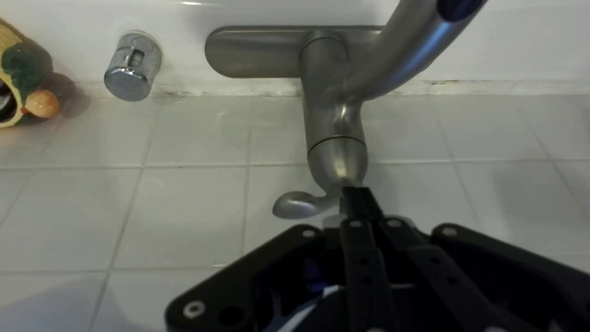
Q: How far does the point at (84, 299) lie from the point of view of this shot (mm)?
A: Depth: 276 mm.
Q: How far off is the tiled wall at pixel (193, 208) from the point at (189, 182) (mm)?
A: approx 32 mm
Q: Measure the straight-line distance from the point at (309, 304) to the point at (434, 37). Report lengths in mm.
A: I get 132 mm.
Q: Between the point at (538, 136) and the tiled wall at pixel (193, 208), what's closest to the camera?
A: The tiled wall at pixel (193, 208) is in front.
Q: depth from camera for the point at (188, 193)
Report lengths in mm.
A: The camera is 339 mm from the point at (188, 193).
